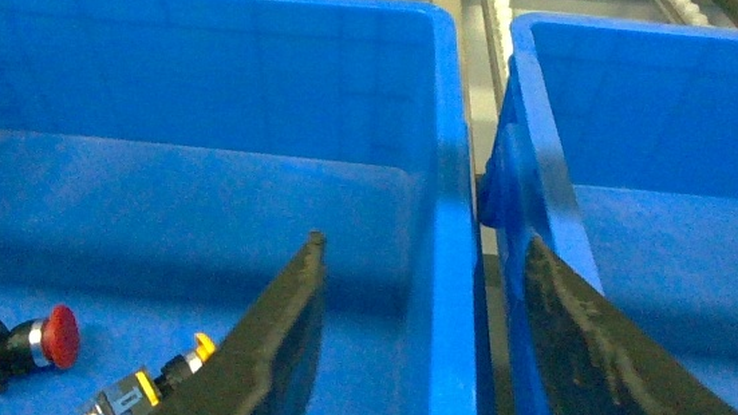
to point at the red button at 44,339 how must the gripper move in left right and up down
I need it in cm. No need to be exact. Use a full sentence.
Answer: The move is 21 cm to the left and 19 cm down.
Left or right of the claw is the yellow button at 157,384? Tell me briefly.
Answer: Left, that's it.
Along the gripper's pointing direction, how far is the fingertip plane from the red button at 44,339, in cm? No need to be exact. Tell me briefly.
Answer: 14 cm.
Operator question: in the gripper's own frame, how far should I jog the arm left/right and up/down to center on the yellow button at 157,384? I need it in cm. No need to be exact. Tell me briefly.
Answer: It's 13 cm to the left and 20 cm down.
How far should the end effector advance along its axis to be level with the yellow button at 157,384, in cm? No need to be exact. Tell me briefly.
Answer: 12 cm more.
